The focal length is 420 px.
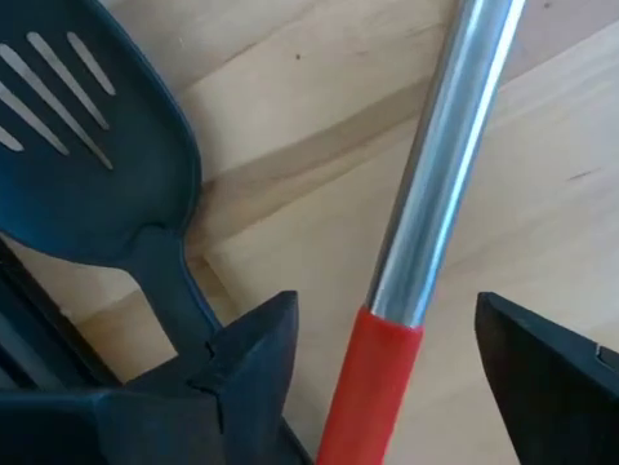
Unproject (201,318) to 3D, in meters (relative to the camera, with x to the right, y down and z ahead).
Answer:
(-0.034, 0.028, 0.139)

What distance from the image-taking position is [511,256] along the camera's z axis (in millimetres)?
138

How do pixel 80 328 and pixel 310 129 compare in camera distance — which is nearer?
pixel 310 129

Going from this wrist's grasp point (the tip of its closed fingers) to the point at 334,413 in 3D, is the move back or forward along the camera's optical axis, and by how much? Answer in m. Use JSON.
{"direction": "forward", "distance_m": 0.020}

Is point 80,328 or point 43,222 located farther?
point 80,328

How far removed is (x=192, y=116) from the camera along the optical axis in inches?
5.34

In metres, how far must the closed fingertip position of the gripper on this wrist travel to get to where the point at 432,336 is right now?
0.052

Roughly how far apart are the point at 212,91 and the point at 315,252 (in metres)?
0.061

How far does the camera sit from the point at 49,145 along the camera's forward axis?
12.8 cm

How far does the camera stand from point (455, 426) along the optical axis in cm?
16.0

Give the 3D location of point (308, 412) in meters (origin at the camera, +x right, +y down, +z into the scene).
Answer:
(0.000, 0.071, 0.163)

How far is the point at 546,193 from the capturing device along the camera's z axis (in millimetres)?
131

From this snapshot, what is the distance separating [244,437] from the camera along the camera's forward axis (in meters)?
0.070

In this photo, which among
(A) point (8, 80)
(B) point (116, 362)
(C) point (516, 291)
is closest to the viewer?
(A) point (8, 80)

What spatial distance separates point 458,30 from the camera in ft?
0.361

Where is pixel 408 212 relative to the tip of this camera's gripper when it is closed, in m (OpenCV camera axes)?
(0.008, -0.026, 0.008)

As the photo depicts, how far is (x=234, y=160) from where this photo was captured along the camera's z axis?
5.45 inches

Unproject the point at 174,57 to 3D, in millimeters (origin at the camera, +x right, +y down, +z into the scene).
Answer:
(-41, -53, 131)

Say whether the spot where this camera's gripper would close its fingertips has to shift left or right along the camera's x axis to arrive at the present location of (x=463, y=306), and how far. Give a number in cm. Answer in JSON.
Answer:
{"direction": "right", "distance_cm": 3.5}

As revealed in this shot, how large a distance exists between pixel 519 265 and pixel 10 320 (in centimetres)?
17.4

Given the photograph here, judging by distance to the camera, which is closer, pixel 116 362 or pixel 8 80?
pixel 8 80

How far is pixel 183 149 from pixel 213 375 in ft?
0.265

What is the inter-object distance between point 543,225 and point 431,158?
0.053 m

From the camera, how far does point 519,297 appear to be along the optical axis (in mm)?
142

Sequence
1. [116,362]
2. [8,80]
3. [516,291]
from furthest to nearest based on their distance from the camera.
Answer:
[116,362]
[516,291]
[8,80]

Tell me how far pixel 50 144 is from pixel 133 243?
1.42 inches
